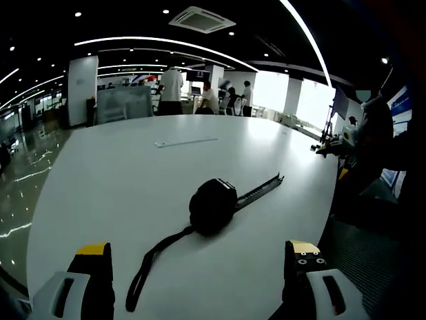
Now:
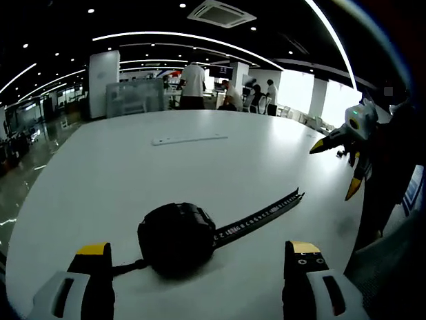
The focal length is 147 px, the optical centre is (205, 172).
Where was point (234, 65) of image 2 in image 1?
[209, 69]
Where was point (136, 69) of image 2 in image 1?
[112, 74]
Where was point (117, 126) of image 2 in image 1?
[114, 132]
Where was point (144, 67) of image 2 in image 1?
[120, 73]
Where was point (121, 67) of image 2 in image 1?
[99, 72]
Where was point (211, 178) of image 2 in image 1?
[215, 170]
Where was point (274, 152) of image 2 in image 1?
[256, 149]
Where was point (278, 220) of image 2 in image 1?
[268, 196]
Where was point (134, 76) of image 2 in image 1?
[110, 82]
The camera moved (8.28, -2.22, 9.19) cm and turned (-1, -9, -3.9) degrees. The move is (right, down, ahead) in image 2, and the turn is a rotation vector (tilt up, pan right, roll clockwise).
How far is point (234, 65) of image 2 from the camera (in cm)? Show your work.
Match in image 1: (209, 69)
Lens distortion: too large to triangulate
Estimated depth ~ 498.1 cm
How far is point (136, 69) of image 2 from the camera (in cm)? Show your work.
Match in image 1: (112, 74)
Lens distortion: too large to triangulate
Estimated depth ~ 484.5 cm
